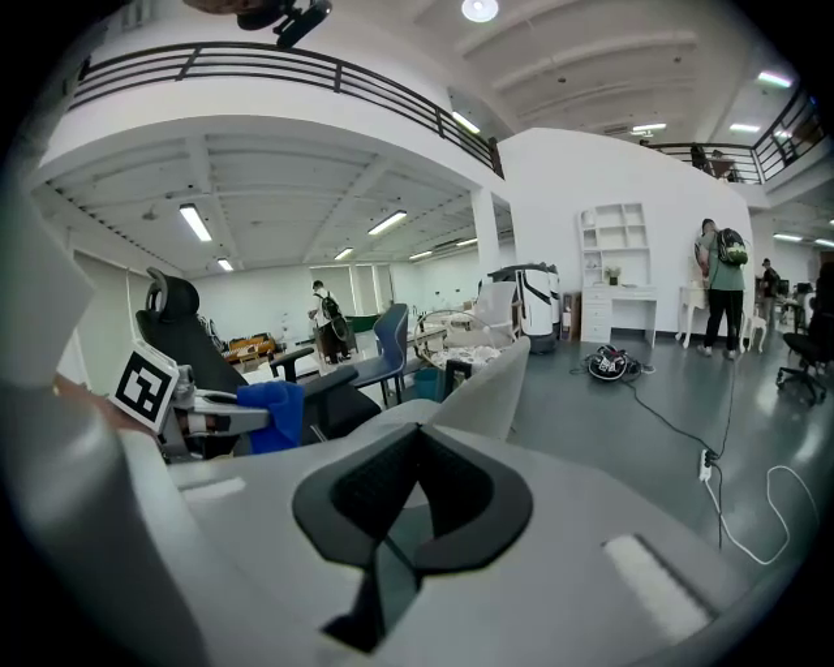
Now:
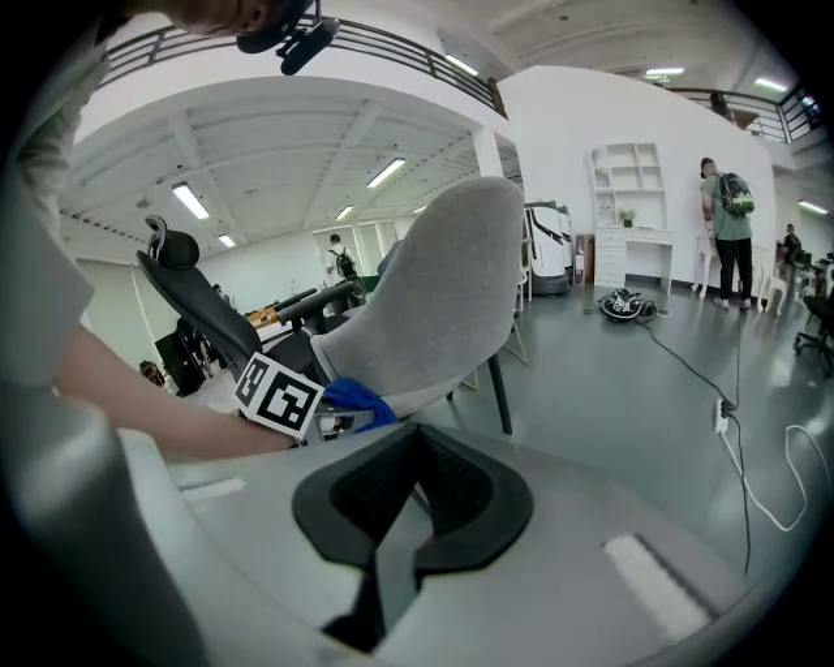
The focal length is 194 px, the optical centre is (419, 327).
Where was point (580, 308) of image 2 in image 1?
[567, 364]
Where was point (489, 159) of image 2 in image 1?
[484, 217]
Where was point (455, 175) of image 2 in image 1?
[451, 228]
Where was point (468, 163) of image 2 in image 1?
[464, 218]
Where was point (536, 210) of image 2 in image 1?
[527, 272]
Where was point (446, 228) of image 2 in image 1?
[463, 414]
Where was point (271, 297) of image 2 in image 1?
[262, 327]
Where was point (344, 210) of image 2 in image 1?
[344, 251]
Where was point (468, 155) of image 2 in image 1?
[465, 211]
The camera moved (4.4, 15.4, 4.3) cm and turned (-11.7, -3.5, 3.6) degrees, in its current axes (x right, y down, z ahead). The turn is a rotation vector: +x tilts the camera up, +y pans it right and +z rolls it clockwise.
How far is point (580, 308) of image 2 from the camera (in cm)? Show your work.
In image 1: (567, 364)
Lens distortion: too large to triangulate
Depth by eye ≈ 155.5 cm
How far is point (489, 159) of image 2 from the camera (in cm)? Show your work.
In image 1: (484, 217)
Lens distortion: too large to triangulate
Depth by eye ≈ 209.0 cm
